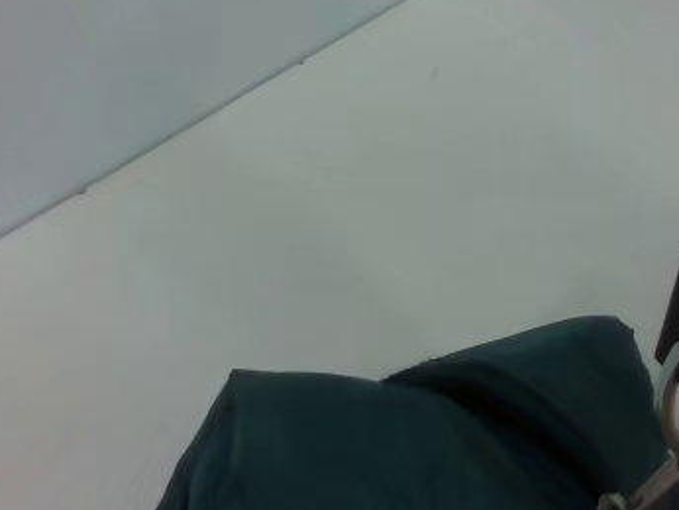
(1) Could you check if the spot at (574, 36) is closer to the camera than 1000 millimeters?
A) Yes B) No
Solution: A
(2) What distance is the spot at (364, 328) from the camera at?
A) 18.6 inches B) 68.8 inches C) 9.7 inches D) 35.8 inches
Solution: A
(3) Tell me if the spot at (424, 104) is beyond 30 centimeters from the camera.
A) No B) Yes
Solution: B
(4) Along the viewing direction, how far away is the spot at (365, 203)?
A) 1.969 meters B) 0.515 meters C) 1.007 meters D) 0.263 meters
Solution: B
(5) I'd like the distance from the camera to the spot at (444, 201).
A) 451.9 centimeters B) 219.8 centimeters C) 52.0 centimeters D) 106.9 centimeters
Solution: C
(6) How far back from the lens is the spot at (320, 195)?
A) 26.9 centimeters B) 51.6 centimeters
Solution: B
